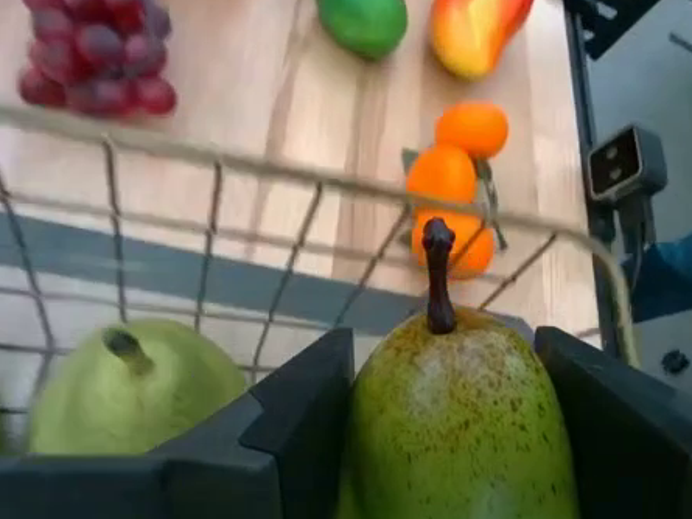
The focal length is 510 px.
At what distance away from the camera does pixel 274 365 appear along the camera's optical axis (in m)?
0.25

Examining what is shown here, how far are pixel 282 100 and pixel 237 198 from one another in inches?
2.91

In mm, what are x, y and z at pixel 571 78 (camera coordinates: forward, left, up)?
(408, -190, 153)

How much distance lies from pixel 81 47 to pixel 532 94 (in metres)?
0.30

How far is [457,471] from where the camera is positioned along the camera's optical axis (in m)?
0.07

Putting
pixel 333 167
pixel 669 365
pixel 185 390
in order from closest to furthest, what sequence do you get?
pixel 185 390 → pixel 333 167 → pixel 669 365

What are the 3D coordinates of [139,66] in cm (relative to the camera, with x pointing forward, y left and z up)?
(24.4, 9.5, 9.0)

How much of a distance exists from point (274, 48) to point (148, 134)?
0.10m

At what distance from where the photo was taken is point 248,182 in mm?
280

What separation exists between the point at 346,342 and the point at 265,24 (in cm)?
28.8

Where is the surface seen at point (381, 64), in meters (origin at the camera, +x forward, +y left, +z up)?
(0.344, -0.025, 0.133)

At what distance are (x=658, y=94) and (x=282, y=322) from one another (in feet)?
7.30

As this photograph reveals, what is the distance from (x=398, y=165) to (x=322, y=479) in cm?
25.8

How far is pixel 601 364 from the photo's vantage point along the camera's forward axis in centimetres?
7.9

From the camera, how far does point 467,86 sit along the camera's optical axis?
0.36 meters

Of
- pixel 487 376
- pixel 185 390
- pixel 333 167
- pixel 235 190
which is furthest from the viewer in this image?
pixel 333 167

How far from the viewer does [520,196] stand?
339 mm

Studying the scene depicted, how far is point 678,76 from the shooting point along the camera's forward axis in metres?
2.01

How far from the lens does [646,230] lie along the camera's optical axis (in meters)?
0.32

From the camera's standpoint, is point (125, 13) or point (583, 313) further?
point (583, 313)

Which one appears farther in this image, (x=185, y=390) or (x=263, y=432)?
(x=185, y=390)

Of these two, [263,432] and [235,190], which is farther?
[235,190]

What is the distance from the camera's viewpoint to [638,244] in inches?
12.69
